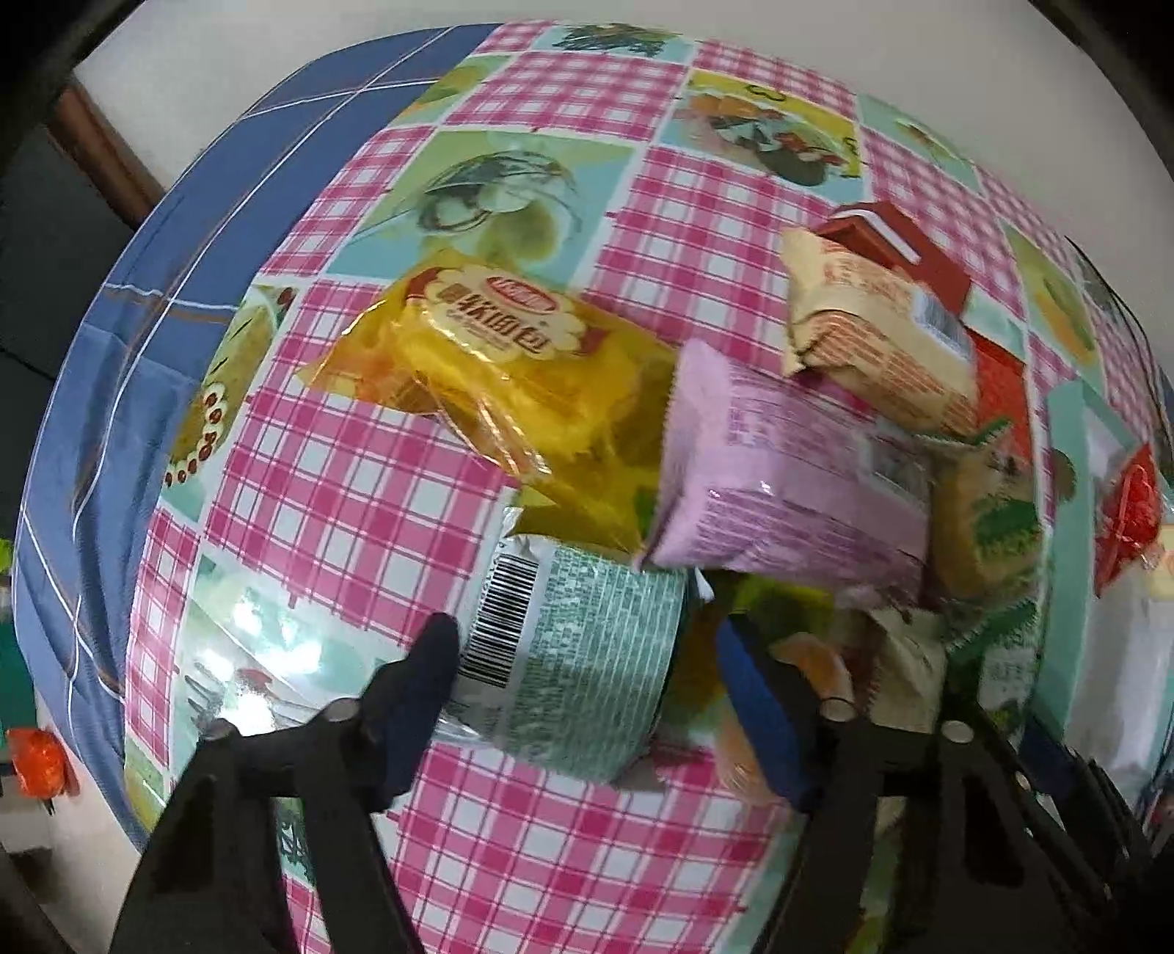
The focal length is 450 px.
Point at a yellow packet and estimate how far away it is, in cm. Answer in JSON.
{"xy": [552, 385], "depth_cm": 10.3}
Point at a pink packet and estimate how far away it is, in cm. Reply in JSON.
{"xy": [789, 478], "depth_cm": 9.6}
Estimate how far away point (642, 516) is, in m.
0.11
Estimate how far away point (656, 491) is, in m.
0.11
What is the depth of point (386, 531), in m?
0.14
